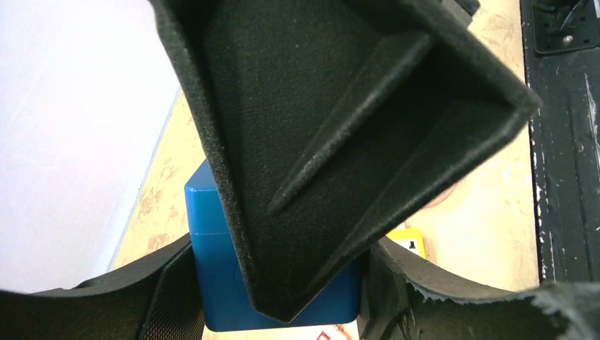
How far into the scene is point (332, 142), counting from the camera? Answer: 0.06 meters
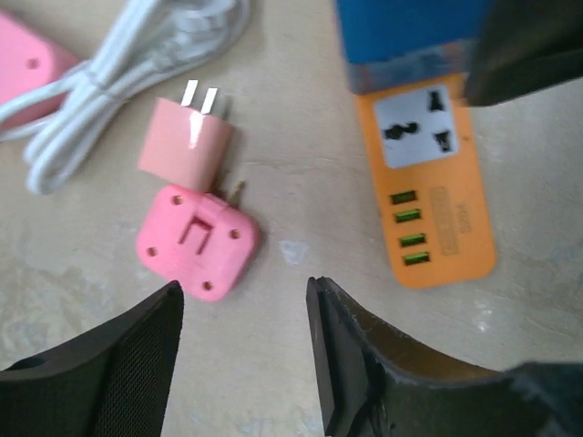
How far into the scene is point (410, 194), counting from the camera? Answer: 0.19 meters
